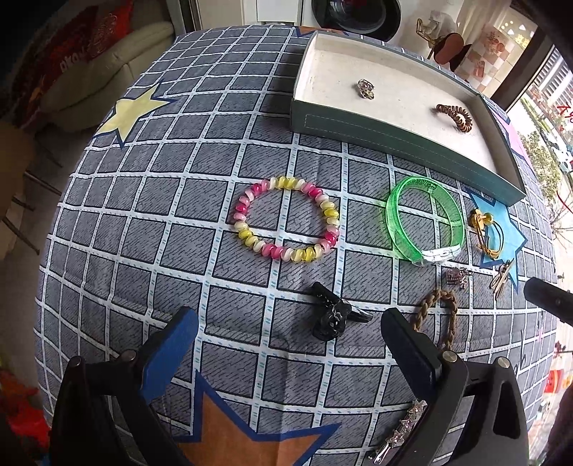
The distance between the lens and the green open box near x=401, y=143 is 156 millimetres.
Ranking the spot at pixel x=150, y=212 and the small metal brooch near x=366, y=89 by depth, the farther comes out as the small metal brooch near x=366, y=89.
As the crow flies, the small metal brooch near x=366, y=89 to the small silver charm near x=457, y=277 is 212 millimetres.
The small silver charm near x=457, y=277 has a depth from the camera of 132 millimetres.
